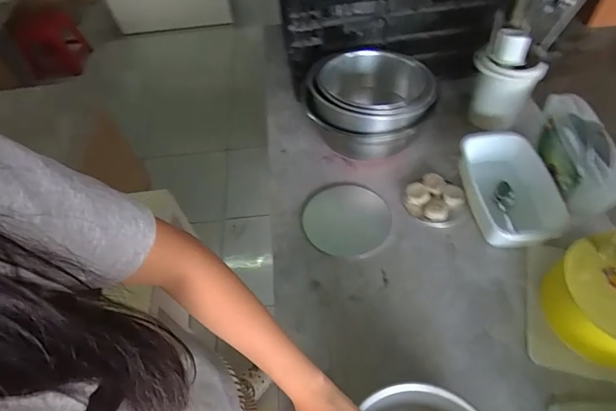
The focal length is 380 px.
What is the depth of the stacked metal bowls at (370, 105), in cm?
73.7
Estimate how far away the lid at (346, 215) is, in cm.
71.0
